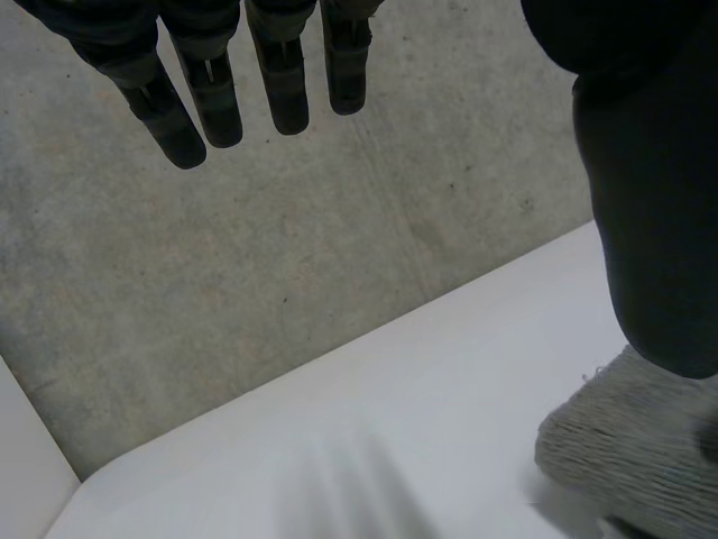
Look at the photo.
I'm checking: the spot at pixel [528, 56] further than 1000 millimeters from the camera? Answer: no
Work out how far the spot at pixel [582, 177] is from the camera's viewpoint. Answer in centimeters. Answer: 74.4 centimeters
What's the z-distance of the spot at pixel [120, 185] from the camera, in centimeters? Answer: 58.8 centimeters
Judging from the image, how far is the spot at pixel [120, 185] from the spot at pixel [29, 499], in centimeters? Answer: 39.0 centimeters
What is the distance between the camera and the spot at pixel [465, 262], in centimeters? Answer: 71.2 centimeters
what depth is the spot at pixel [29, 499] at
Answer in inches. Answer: 19.7 inches
